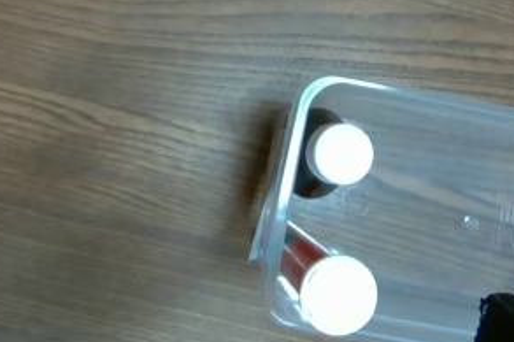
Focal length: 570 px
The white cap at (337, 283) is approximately 3 centimeters in width.
